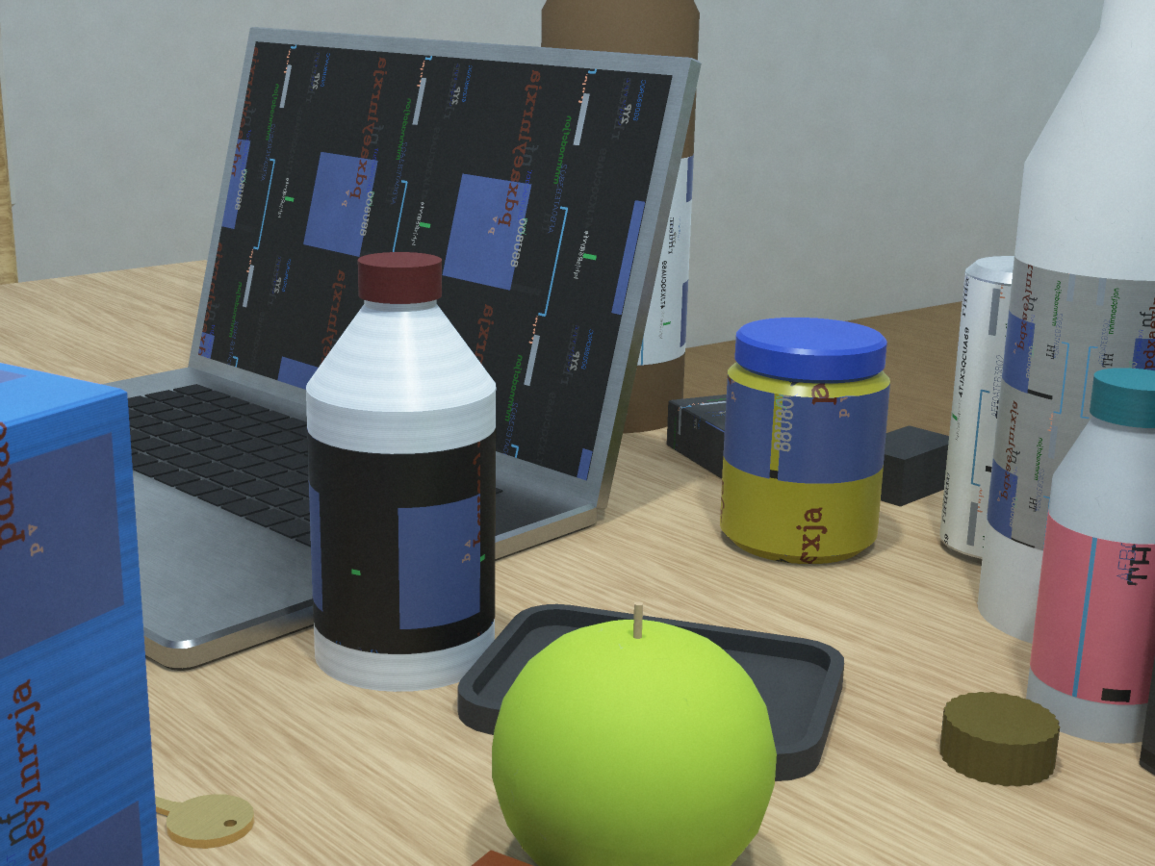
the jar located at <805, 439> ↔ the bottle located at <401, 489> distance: 20.6 centimetres
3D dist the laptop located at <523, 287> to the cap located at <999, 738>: 35.5 centimetres
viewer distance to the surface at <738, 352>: 68.0 centimetres
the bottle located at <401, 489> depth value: 53.3 centimetres
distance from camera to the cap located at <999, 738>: 49.9 centimetres
